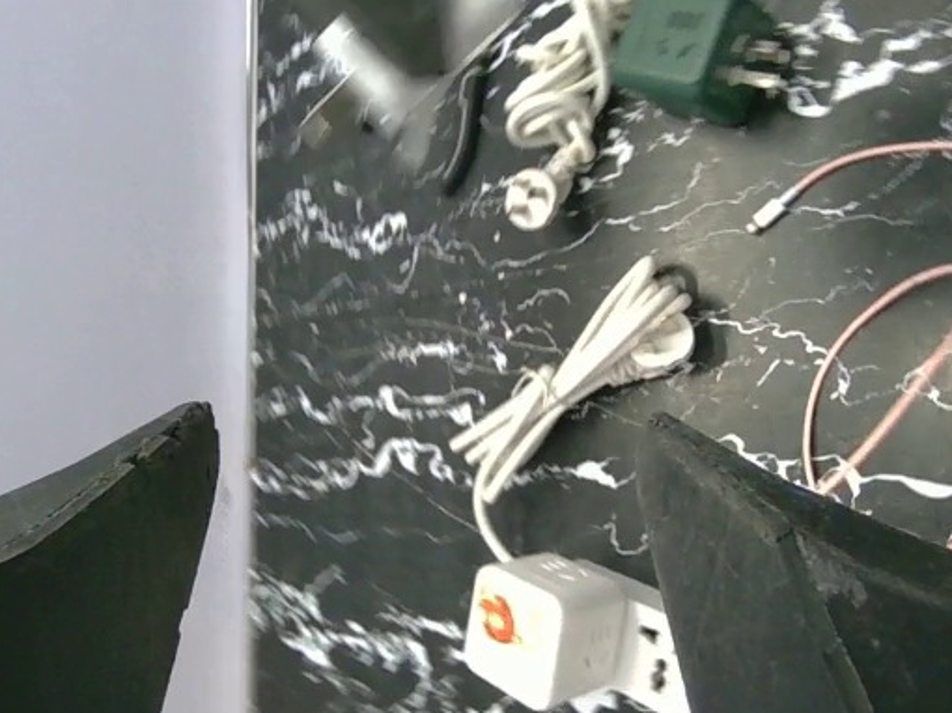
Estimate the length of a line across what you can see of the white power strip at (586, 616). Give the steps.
True size: about 6.5 cm
Opposite edges: (577, 696), (593, 564)
Size in pixels = sqrt((593 - 577)^2 + (696 - 564)^2) = 133 px
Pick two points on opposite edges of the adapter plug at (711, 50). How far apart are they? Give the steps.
True size: about 8.5 cm
Opposite edges: (628, 23), (784, 75)
Size in pixels = sqrt((784 - 628)^2 + (75 - 23)^2) = 164 px
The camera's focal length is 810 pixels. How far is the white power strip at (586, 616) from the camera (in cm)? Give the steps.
Distance from the camera = focal length * true size / size in pixels = 810 * 6.5 / 133 = 39.6 cm
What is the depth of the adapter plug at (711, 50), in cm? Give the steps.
Distance from the camera = focal length * true size / size in pixels = 810 * 8.5 / 164 = 42.0 cm
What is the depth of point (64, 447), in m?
0.642
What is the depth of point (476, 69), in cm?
55.6
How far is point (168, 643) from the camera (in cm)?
12.6
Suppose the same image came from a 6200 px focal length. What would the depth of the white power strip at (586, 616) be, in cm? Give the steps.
Distance from the camera = focal length * true size / size in pixels = 6200 * 6.5 / 133 = 303.0 cm
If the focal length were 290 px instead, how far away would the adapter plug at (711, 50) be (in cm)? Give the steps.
Distance from the camera = focal length * true size / size in pixels = 290 * 8.5 / 164 = 15.0 cm
